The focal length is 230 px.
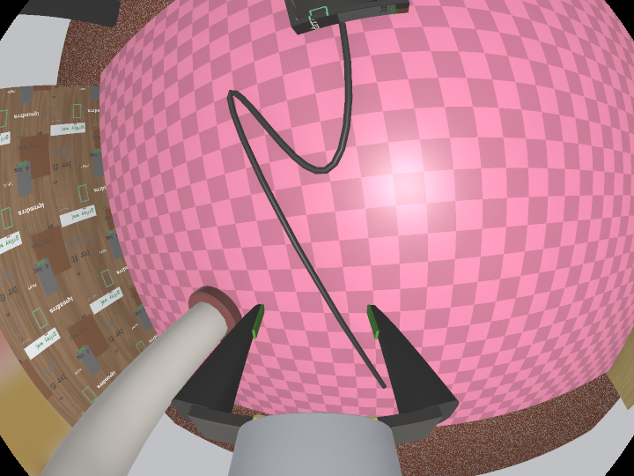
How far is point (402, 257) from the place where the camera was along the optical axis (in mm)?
217

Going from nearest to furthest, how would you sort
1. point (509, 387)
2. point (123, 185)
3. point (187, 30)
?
point (187, 30), point (509, 387), point (123, 185)

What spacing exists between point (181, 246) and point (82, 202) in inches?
12.45

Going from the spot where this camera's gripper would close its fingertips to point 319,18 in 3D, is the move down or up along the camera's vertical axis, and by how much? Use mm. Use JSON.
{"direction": "up", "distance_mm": 248}

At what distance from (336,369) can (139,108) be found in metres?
0.488

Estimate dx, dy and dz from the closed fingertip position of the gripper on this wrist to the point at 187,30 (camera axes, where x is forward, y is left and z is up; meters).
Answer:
(0.042, 0.173, 0.327)

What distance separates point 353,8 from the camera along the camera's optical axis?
135mm

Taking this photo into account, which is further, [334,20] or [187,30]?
[187,30]

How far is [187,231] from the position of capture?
0.921 feet

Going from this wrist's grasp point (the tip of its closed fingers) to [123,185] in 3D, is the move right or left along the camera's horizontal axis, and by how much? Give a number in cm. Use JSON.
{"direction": "left", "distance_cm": 33.5}

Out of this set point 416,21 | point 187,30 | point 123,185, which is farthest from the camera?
point 123,185

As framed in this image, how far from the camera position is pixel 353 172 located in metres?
0.205

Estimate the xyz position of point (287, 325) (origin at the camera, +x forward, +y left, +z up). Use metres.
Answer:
(0.283, 0.038, -0.113)

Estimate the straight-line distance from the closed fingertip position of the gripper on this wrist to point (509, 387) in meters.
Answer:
0.379

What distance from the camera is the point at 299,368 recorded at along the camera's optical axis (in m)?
0.307

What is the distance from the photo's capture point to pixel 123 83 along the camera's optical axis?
0.781ft

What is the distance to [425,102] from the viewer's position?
166 mm

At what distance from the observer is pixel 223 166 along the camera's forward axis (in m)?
0.237

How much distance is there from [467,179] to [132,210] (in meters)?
0.470

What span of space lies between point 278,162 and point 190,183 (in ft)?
0.412

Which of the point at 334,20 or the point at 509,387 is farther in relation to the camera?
the point at 509,387

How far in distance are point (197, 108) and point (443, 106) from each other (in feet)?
0.868

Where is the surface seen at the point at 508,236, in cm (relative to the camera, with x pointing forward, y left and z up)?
(17.9, -19.4, 0.1)

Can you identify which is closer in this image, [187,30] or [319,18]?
[319,18]

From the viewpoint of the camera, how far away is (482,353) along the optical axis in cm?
22.4

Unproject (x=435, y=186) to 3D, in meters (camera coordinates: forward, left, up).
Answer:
(0.188, -0.107, 0.047)

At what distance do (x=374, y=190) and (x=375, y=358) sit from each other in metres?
0.208
